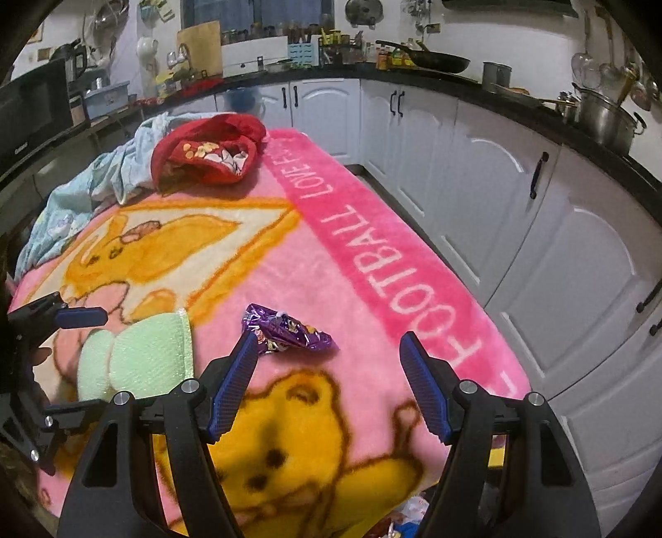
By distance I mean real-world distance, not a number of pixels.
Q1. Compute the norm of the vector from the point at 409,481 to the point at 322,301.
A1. around 163 millimeters

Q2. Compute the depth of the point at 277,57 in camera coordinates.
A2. around 1308 millimeters

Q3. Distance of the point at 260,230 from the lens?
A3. around 295 millimeters

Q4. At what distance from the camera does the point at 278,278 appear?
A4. around 241 millimeters

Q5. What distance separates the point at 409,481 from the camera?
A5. around 115 millimeters

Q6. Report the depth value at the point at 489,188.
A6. around 607 millimeters

